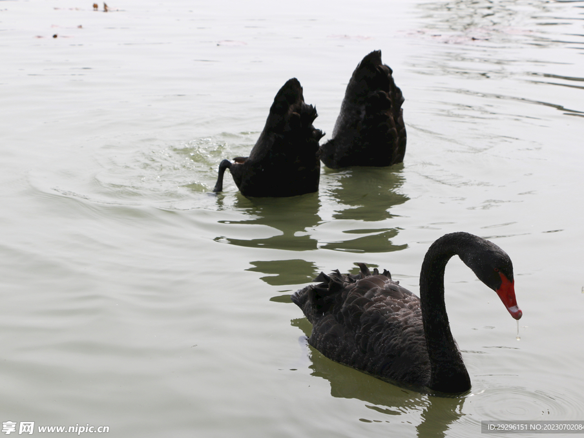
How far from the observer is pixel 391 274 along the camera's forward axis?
10119 millimetres

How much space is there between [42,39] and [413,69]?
894 centimetres

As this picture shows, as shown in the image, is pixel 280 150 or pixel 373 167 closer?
pixel 280 150

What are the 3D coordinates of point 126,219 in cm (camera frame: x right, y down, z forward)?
(-149, 0, 1219)

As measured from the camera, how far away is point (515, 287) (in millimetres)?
9900

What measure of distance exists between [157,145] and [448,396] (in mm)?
9516

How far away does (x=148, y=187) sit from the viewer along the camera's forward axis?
13.8 meters

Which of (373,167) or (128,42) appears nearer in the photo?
(373,167)

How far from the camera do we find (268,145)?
13.2m

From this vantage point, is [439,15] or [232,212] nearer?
[232,212]

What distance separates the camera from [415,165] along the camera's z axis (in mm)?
15848

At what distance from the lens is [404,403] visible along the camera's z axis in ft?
24.5

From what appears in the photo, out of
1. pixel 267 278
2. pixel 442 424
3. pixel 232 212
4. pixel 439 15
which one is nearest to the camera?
pixel 442 424

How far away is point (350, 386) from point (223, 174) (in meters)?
6.28

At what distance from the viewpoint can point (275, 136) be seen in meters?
13.1

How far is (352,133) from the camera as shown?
15.5 m

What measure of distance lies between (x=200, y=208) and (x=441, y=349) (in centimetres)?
585

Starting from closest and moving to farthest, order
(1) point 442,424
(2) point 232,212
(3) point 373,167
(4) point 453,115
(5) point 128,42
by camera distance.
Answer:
(1) point 442,424
(2) point 232,212
(3) point 373,167
(4) point 453,115
(5) point 128,42

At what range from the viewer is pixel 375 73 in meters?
15.0

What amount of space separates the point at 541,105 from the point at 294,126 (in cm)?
848

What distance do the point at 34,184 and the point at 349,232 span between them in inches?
137

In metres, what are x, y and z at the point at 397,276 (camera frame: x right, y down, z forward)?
(0.80, 0.44, 10.17)

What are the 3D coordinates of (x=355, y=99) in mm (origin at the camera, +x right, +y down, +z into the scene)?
(718, -1344, 15229)
